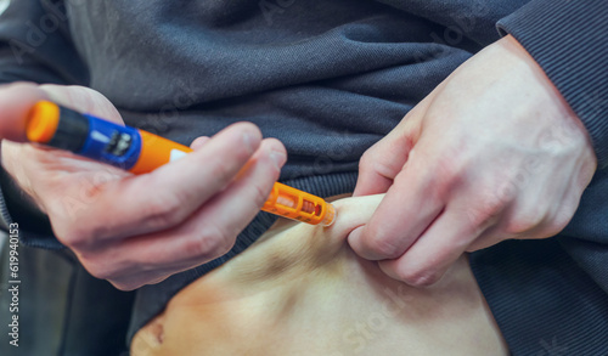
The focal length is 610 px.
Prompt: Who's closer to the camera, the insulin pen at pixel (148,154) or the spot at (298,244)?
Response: The closer one is the insulin pen at pixel (148,154).

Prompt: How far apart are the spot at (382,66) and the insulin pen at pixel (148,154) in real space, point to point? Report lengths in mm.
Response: roughly 195 mm

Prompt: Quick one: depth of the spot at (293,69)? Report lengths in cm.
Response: The depth is 41.3 cm.

